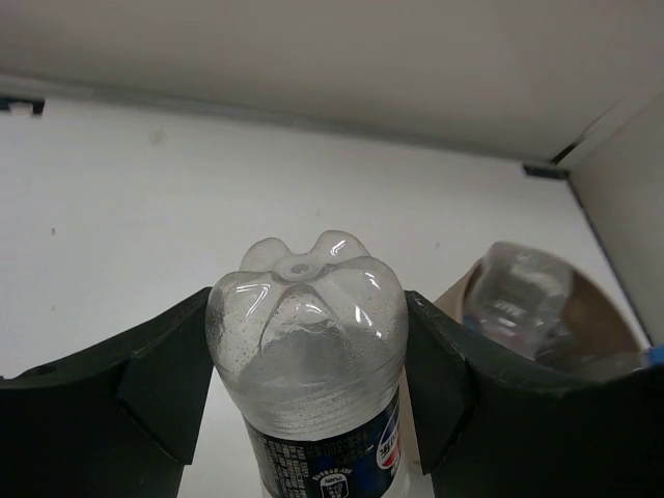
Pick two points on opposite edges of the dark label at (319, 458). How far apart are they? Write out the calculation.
Physical size ≈ 4.9 cm
Edges: (260, 472), (399, 441)
Size in pixels = √((399 - 260)² + (472 - 441)²) = 142 px
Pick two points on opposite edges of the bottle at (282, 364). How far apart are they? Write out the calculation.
Physical size ≈ 5.7 cm
Edges: (215, 364), (402, 364)
Size in pixels = 402 - 215 = 187 px
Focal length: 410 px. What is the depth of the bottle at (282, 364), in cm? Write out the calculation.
Depth = focal length × physical size / size in pixels = 410 × 5.7 / 187 = 12.5 cm
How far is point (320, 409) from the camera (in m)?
0.118
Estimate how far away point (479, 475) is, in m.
0.074
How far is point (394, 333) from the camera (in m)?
0.123
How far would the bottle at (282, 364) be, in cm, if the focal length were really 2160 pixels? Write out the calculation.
Depth = focal length × physical size / size in pixels = 2160 × 5.7 / 187 = 65.8 cm
